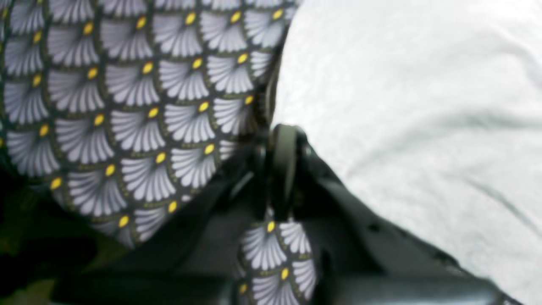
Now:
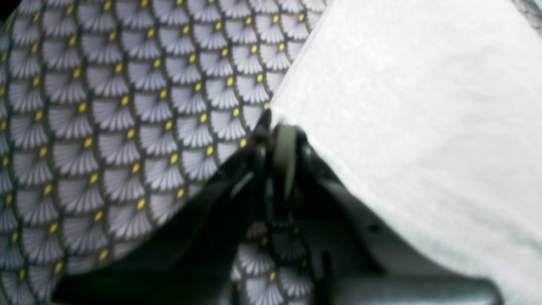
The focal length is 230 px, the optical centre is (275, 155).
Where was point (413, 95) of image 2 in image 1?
out of view
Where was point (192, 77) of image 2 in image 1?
out of view
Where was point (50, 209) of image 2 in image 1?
[84, 6]
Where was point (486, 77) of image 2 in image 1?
out of view
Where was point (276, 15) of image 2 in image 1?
out of view
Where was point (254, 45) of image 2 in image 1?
out of view
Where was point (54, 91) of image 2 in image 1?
out of view
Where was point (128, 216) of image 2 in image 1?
[174, 30]
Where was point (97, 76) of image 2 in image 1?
out of view
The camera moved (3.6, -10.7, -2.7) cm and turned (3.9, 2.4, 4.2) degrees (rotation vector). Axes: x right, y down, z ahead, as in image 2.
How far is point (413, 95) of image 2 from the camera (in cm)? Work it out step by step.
Match in image 1: out of view, so can't triangulate
Estimated depth ≈ 24.5 cm
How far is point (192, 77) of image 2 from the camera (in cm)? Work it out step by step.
Match in image 1: out of view, so can't triangulate
Estimated depth ≈ 19.9 cm
